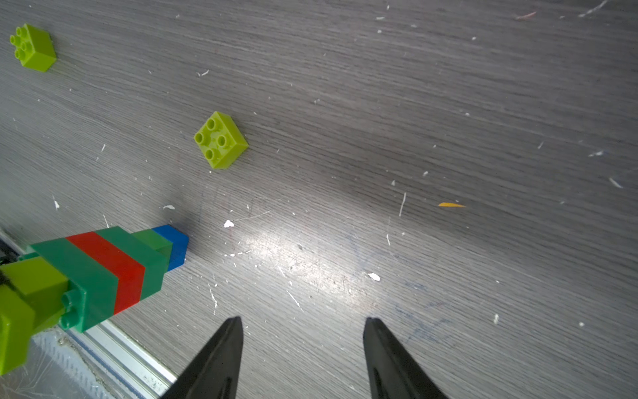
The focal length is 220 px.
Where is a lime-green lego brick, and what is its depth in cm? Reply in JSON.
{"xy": [220, 140], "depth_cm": 18.6}
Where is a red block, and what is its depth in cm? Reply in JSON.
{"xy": [94, 245], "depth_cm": 17.5}
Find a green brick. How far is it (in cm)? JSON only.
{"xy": [149, 258], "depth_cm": 18.9}
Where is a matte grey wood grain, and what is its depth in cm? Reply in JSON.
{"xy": [366, 94], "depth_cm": 16.3}
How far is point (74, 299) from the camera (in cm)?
14.4
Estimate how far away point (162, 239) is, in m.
0.214
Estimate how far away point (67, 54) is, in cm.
27.2
